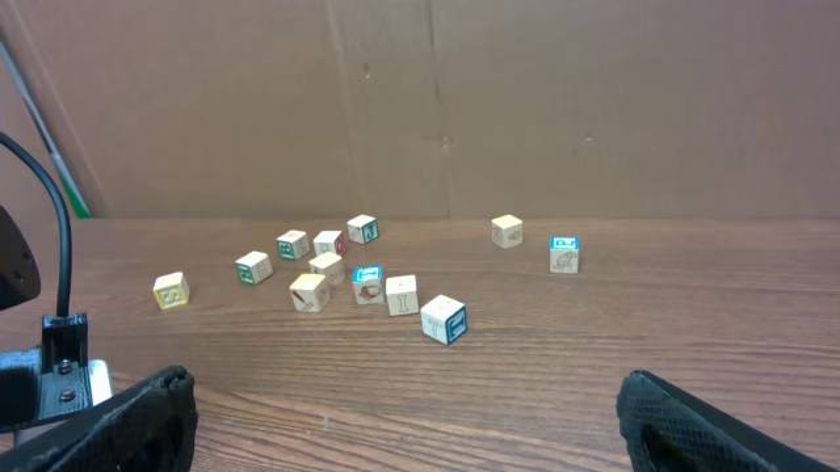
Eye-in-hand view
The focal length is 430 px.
Suppose the green-faced cube at (255, 269) stays put and the printed cube at (444, 310) is blown away from it. Would the printed cube at (444, 310) drift to the right in the photo?
1) yes
2) no
=> 1)
Drawing a vertical line through the green-faced cube at (255, 269), how many of the white cube at (400, 286) and the green-faced cube at (255, 269) lie strictly to its left in the picture: none or one?
1) one
2) none
=> 2)
